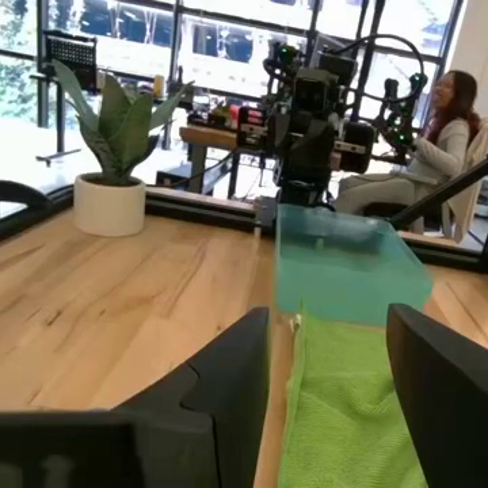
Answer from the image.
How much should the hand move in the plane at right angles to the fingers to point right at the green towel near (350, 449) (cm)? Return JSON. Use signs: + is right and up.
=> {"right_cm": 3.7, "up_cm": -19.2}
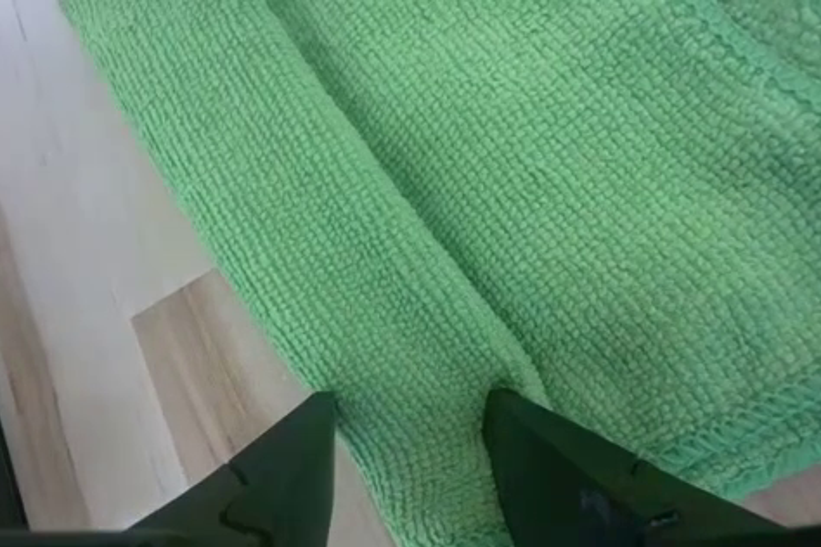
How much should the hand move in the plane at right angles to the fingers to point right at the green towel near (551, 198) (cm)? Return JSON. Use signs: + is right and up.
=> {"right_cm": 2.8, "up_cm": 3.8}
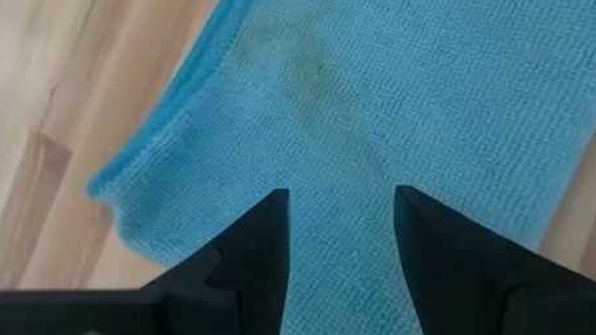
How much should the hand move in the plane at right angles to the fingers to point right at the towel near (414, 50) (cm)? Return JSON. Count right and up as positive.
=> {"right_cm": 3.1, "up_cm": 3.1}
